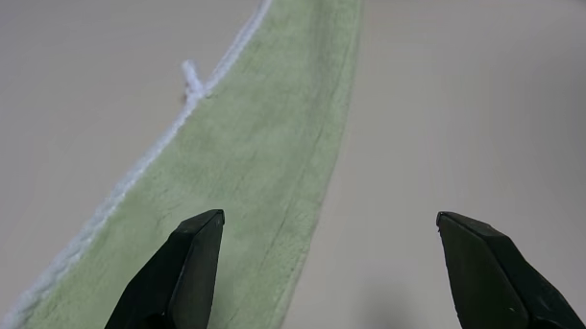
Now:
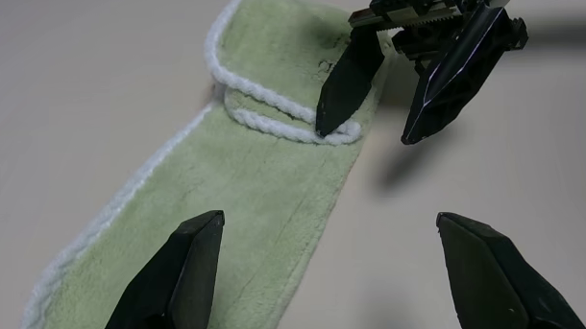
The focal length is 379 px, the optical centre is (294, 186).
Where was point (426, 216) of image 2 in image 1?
[414, 230]
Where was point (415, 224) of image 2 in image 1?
[403, 240]
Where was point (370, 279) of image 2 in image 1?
[358, 303]
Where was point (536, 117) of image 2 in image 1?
[522, 116]
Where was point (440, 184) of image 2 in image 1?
[427, 194]
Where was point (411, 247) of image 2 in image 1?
[400, 266]
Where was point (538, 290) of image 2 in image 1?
on the gripper
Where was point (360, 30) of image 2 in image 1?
moved
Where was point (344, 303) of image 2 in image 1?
out of view
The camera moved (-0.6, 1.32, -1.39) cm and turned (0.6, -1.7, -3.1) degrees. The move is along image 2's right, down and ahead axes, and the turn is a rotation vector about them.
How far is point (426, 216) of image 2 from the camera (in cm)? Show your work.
Match in image 1: (414, 230)
Lens distortion: small
Without the rotation = (414, 230) rotated by (-0.6, 1.7, 3.1) degrees = (424, 241)
Parallax in y = 241 - 216 = 25 px
Pixels from centre = 241 - 186 = 55 px
Depth = (focal length × move down - pixels from centre × move ahead) / parallax = (379 × 1.32 - 55 × (-1.39)) / 25 = (500.28 - (-76.45)) / 25 = 576.73 / 25 = 23.1 cm
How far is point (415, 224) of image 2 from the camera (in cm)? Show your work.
Match in image 1: (403, 240)
Lens distortion: small
Without the rotation = (403, 240) rotated by (-0.6, 1.7, 3.1) degrees = (412, 251)
Parallax in y = 251 - 224 = 27 px
Pixels from centre = 251 - 186 = 65 px
Depth = (focal length × move down - pixels from centre × move ahead) / parallax = (379 × 1.32 - 65 × (-1.39)) / 27 = (500.28 - (-90.35)) / 27 = 590.63 / 27 = 21.9 cm
